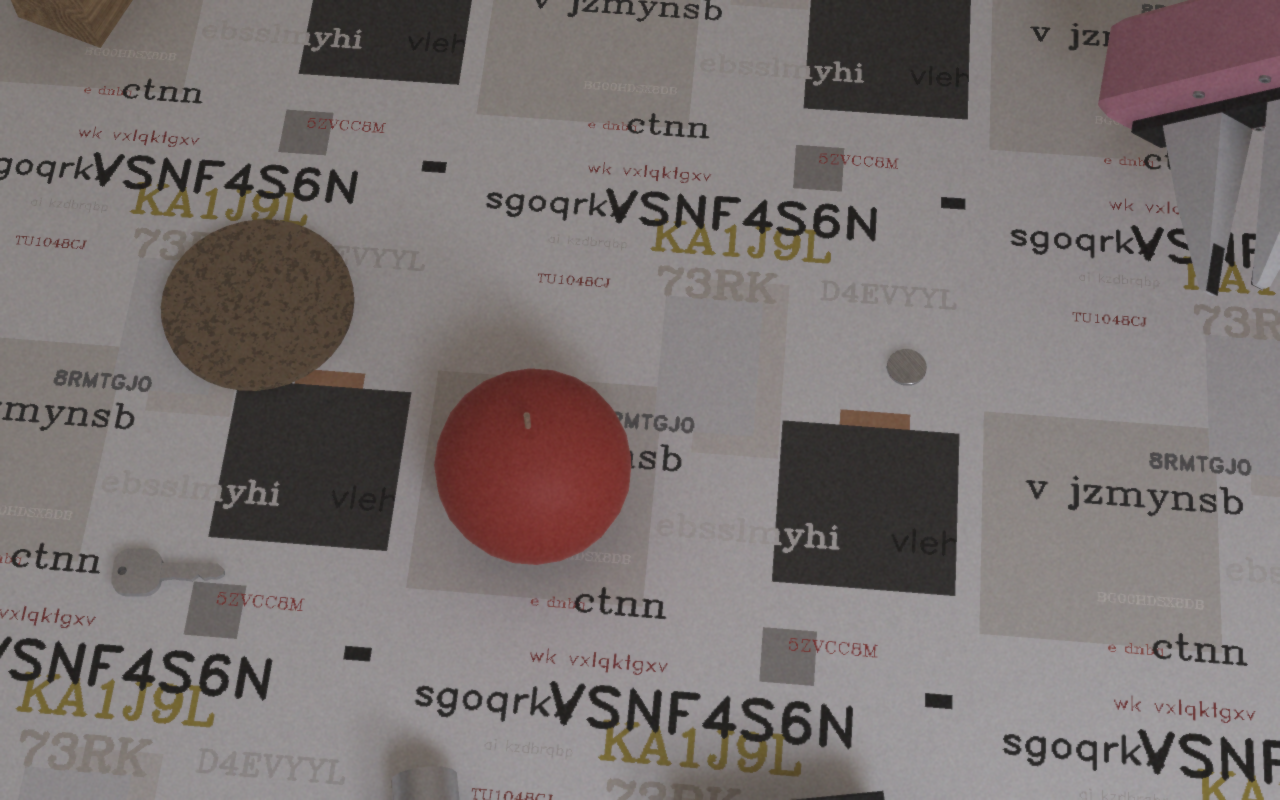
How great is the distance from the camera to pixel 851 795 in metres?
0.861

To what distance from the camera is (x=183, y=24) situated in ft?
3.542

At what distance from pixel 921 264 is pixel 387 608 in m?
0.294

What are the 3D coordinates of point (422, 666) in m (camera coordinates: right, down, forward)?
(-0.092, 0.113, 0.926)

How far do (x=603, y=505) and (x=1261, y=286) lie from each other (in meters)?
0.280

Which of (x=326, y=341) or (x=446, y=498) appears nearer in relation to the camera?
(x=446, y=498)

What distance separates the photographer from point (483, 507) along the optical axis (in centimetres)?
89.2

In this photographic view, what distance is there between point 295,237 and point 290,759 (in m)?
0.252

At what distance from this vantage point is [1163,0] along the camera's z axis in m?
1.080

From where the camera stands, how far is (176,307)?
1002 mm

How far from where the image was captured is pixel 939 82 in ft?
3.475

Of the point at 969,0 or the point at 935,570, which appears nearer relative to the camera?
the point at 935,570

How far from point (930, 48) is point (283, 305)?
1.112ft

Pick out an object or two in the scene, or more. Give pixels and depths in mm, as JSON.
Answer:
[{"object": "coaster", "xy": [257, 305], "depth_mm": 1002}]

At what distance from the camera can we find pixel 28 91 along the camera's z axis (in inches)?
41.82

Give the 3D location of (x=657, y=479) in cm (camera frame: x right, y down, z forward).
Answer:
(0.8, 3.5, 96.4)

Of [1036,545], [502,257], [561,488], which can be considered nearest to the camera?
[561,488]

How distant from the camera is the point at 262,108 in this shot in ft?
3.466
